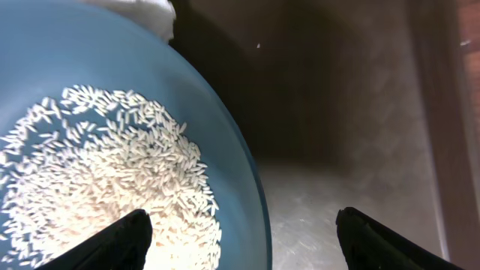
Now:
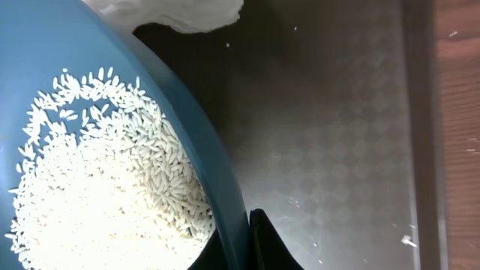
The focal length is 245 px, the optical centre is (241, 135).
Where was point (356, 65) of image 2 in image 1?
[350, 92]
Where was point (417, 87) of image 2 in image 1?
[439, 116]
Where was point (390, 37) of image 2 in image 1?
[394, 49]
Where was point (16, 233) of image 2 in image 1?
out of view
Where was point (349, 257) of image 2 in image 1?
out of view
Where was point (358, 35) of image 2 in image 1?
[348, 50]
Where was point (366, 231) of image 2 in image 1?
out of view
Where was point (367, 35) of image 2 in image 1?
[360, 49]
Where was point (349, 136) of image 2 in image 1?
[348, 193]
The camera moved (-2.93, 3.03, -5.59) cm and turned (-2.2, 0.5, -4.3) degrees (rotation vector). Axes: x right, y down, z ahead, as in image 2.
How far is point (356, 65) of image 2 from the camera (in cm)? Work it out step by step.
In image 1: (350, 92)
Lens distortion: small
Corrected for the turn = (350, 92) rotated by (2.2, -0.5, 4.3) degrees = (351, 91)
Disparity in y = 91 − 65 = 26 px
Pixels from centre = 91 − 135 = -44 px
Depth = (focal length × move down − pixels from centre × move ahead) ÷ disparity = (245 × 3.03 − (-44) × (-5.59)) ÷ 26 = (742.35 − 245.96) ÷ 26 = 496.39 ÷ 26 = 19.1 cm
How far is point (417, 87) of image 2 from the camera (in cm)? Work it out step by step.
In image 1: (439, 116)
Lens distortion: small
Corrected for the turn = (439, 116) rotated by (2.2, -0.5, 4.3) degrees = (437, 121)
Disparity in y = 121 − 87 = 34 px
Pixels from centre = 121 − 135 = -14 px
Depth = (focal length × move down − pixels from centre × move ahead) ÷ disparity = (245 × 3.03 − (-14) × (-5.59)) ÷ 34 = (742.35 − 78.26) ÷ 34 = 664.09 ÷ 34 = 19.5 cm
